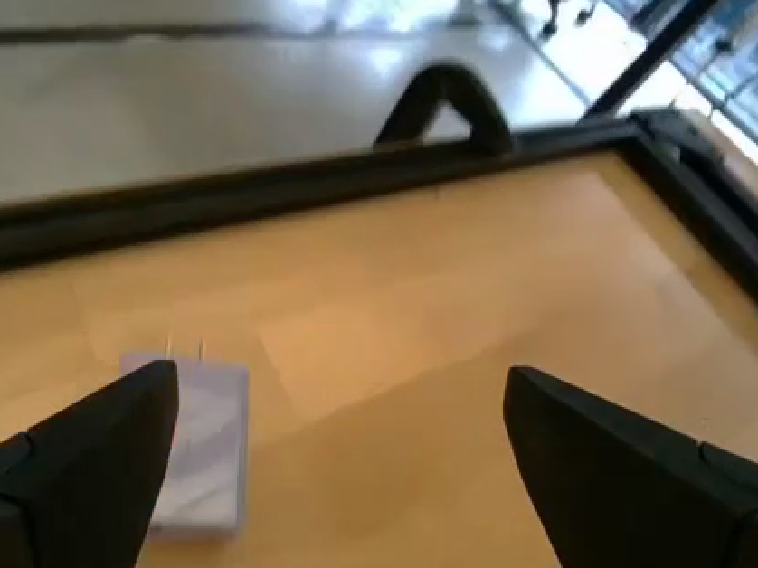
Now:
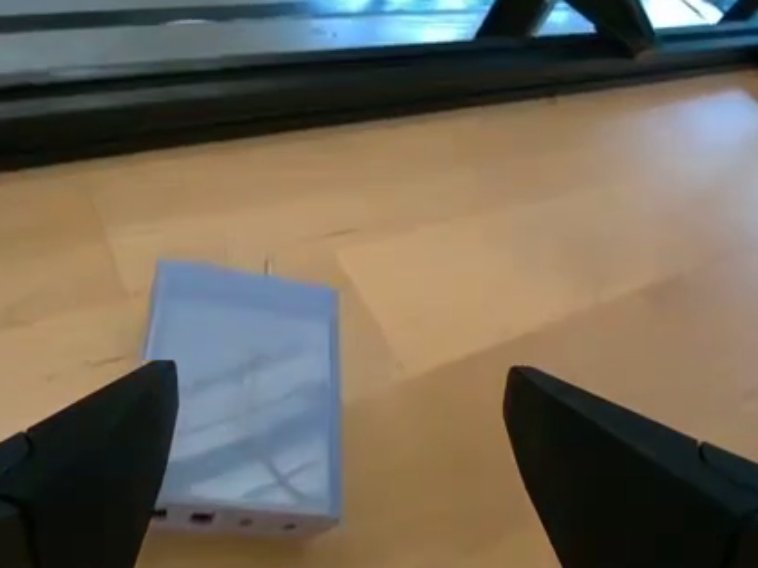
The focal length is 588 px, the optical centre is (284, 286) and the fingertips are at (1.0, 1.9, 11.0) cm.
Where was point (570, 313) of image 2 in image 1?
[431, 369]
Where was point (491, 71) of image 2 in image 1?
[385, 174]
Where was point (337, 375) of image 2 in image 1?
[245, 428]
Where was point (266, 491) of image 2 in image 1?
[184, 511]
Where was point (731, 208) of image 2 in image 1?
[571, 277]
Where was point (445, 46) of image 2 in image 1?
[349, 159]
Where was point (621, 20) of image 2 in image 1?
[488, 129]
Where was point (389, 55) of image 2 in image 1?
[306, 168]
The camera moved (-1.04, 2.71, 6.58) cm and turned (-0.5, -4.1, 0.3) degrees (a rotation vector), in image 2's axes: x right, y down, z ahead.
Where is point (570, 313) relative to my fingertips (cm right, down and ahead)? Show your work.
Same point in image 1: (431, 369)
Lens distortion: small
With the camera's turn undone = (431, 369) rotated by (0.5, 4.1, -0.3) degrees = (477, 365)
Disparity in x = 477 - 570 = -93 px
Pixels from centre = 477 - 284 = 193 px
Depth = (focal length * move right - pixels from centre * move ahead) / disparity = (588 * (-1.04) - 193 * 6.58) / (-93) = (-611.52 - 1269.94) / (-93) = -1881.46 / (-93) = 20.2 cm
Right of the camera = (x - centre x) * depth / focal length = (570 - 284) * 20.2 / 588 = 9.8 cm
Down from the camera = (y - centre y) * depth / focal length = (313 - 286) * 20.2 / 588 = 0.9 cm
Offset = (right, down, depth) - fingertips = (9.8, 0.9, 20.2) - (1.0, 1.9, 11.0) = (8.8, -1.0, 9.2) cm
Between the fingers? no
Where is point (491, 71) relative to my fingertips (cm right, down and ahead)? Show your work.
Same point in image 1: (385, 174)
Lens distortion: small
With the camera's turn undone = (385, 174) rotated by (0.5, 4.1, -0.3) degrees = (429, 166)
Disparity in y = 166 - 71 = 95 px
Pixels from centre = 166 - 286 = -120 px
Depth = (focal length * move down - pixels from centre * move ahead) / disparity = (588 * 2.71 - (-120) * 6.58) / 95 = (1593.48 - (-789.6)) / 95 = 2383.08 / 95 = 25.1 cm
Right of the camera = (x - centre x) * depth / focal length = (491 - 284) * 25.1 / 588 = 8.8 cm
Down from the camera = (y - centre y) * depth / focal length = (71 - 286) * 25.1 / 588 = -9.2 cm
Offset = (right, down, depth) - fingertips = (8.8, -9.2, 25.1) - (1.0, 1.9, 11.0) = (7.8, -11.1, 14.1) cm
Between the fingers? no
